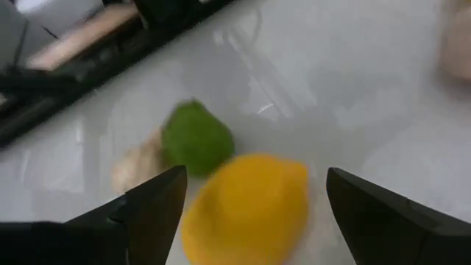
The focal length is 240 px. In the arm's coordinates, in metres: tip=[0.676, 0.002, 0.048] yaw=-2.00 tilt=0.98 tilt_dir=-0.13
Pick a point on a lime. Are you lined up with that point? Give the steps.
Lime: at (196, 138)
Spot straight below the gripper: (258, 174)
Error right in the image ≈ -0.036 m
Error up in the image ≈ 0.028 m
Image right, in the arm's axes = (cos(yaw), sin(yaw)) = (cos(-2.00), sin(-2.00)) = (-0.416, -0.909)
Image up, in the arm's axes = (-sin(yaw), cos(yaw)) = (0.909, -0.416)
Move = error right × image right + error up × image up = -0.036 × (-0.416, -0.909) + 0.028 × (0.909, -0.416) = (0.040, 0.021) m
New position = tip + move = (0.676, 0.002) + (0.040, 0.021) = (0.716, 0.023) m
Length of the move = √(0.040² + 0.021²) = 0.045 m
Lined up (within 0.02 m)? 0.045 ≥ 0.02, so no
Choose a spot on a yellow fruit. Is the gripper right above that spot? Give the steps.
Yellow fruit: at (246, 210)
Spot straight below the gripper: (258, 174)
Error right in the image ≈ -0.006 m
Error up in the image ≈ -0.016 m
Image right, in the arm's axes = (cos(yaw), sin(yaw)) = (cos(-2.00), sin(-2.00)) = (-0.416, -0.909)
Image up, in the arm's axes = (-sin(yaw), cos(yaw)) = (0.909, -0.416)
Move = error right × image right + error up × image up = -0.006 × (-0.416, -0.909) + (-0.016) × (0.909, -0.416) = (-0.012, 0.012) m
New position = tip + move = (0.676, 0.002) + (-0.012, 0.012) = (0.664, 0.014) m
Length of the move = √((-0.012)² + 0.012²) = 0.017 m
Lined up (within 0.02 m)? 0.017 < 0.02, so yes
